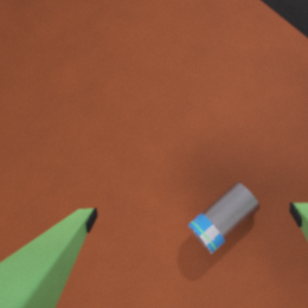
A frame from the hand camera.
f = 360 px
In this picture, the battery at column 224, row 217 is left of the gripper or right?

It's right for the battery at column 224, row 217.

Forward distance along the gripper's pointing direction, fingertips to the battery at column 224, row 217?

14.2 cm in the pointing direction.

